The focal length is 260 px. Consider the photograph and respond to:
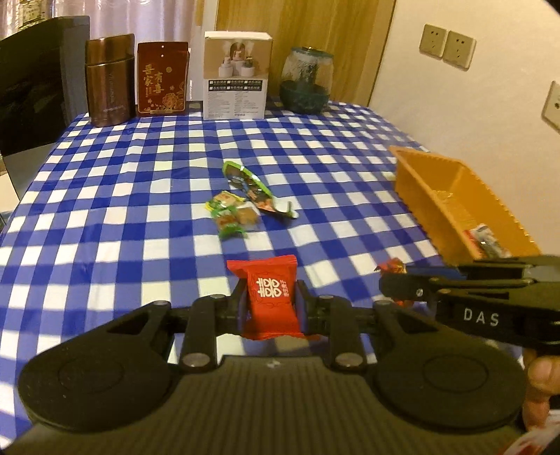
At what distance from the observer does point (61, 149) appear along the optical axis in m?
0.366

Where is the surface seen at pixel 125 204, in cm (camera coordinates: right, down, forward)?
(-18.4, -2.1, 29.4)

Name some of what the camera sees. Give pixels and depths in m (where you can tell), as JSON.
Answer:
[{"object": "brown tin", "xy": [110, 80], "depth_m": 0.393}, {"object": "green wrapper", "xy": [246, 181], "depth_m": 0.325}, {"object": "black appliance", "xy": [31, 80]}, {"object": "red box", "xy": [163, 78], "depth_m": 0.446}, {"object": "white box", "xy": [236, 75], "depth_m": 0.461}, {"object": "glass jar", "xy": [306, 80]}]

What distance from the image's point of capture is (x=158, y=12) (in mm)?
910

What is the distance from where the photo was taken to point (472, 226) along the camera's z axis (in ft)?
1.191

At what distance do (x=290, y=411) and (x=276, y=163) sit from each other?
0.391m

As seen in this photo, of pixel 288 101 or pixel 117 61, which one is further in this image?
pixel 288 101

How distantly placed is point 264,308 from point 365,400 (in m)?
0.095

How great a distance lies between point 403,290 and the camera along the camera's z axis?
153mm

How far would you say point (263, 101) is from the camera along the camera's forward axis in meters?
0.513

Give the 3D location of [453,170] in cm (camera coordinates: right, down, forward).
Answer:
(35.5, -9.8, 41.4)

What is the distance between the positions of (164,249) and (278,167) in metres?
0.221

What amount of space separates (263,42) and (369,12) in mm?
403

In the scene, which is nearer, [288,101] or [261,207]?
[261,207]

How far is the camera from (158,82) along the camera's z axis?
0.447m

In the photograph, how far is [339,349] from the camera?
6.5 cm

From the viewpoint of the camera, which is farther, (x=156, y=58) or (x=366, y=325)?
(x=156, y=58)

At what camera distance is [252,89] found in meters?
0.489
